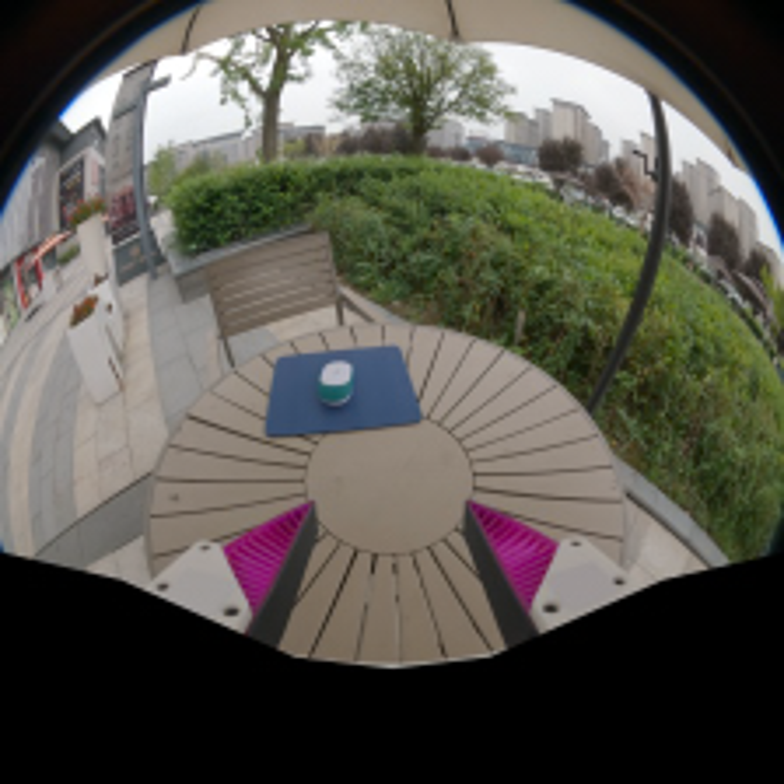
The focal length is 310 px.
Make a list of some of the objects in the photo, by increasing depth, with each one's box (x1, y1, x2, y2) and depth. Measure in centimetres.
1. teal and white container: [318, 360, 354, 406]; 50.2 cm
2. blue placemat: [266, 346, 420, 438]; 52.9 cm
3. brown wooden chair: [206, 231, 378, 368]; 93.6 cm

